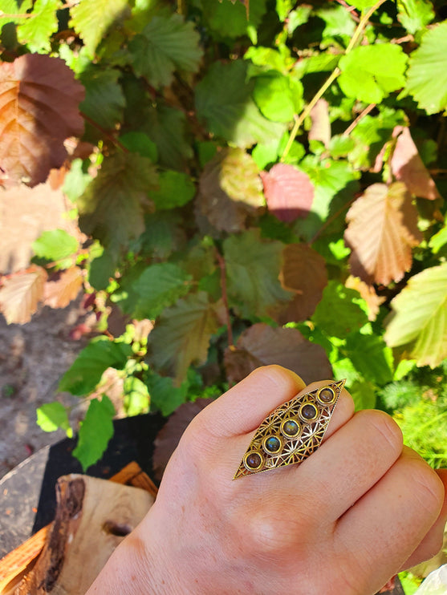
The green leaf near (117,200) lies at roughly 17.0 in from the camera.
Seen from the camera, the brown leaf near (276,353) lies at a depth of 15.0 in.
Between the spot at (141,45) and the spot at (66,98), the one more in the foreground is the spot at (66,98).
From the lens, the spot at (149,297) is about 17.7 in away.
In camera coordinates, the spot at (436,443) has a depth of 19.2 in.
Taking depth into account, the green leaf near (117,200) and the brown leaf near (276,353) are 6.6 in apart.
